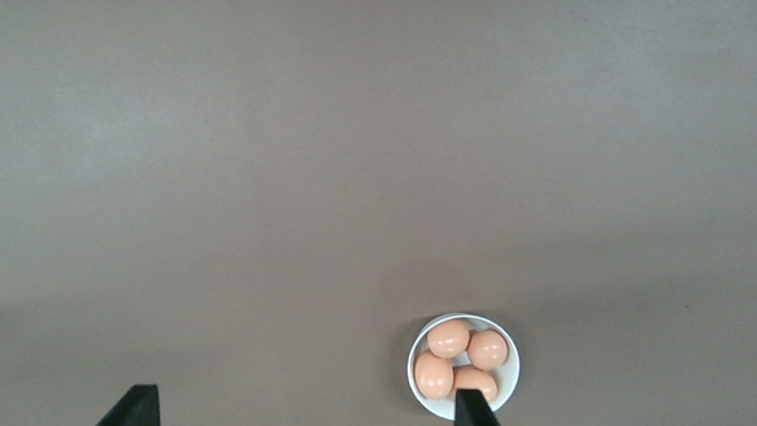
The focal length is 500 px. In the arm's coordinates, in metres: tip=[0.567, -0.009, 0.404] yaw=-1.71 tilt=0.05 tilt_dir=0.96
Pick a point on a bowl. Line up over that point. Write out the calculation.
Bowl: at (507, 373)
Spot straight below the gripper: (348, 235)
Gap right in the picture ≈ 0.170 m
Gap up in the picture ≈ -0.147 m
Picture right, in the arm's axes = (cos(yaw), sin(yaw)) = (cos(-1.71), sin(-1.71)) = (-0.139, -0.990)
Picture up, in the arm's axes = (-sin(yaw), cos(yaw)) = (0.990, -0.139)
Move = gap right * picture right + gap up * picture up = 0.170 * (-0.139, -0.990) + (-0.147) * (0.990, -0.139) = (-0.169, -0.148) m
Target = tip + move = (0.567, -0.009) + (-0.169, -0.148) = (0.398, -0.157) m
Distance to move = sqrt((-0.169)^2 + (-0.148)^2) = 0.225 m
Lined up to begin with (within 0.02 m)? 0.225 >= 0.02, so no
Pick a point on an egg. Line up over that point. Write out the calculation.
Egg: at (433, 370)
Spot straight below the gripper: (348, 235)
Gap right in the picture ≈ 0.089 m
Gap up in the picture ≈ -0.139 m
Picture right, in the arm's axes = (cos(yaw), sin(yaw)) = (cos(-1.71), sin(-1.71)) = (-0.139, -0.990)
Picture up, in the arm's axes = (-sin(yaw), cos(yaw)) = (0.990, -0.139)
Move = gap right * picture right + gap up * picture up = 0.089 * (-0.139, -0.990) + (-0.139) * (0.990, -0.139) = (-0.150, -0.069) m
Target = tip + move = (0.567, -0.009) + (-0.150, -0.069) = (0.417, -0.078) m
Distance to move = sqrt((-0.150)^2 + (-0.069)^2) = 0.165 m
Lined up to begin with (within 0.02 m)? 0.165 >= 0.02, so no
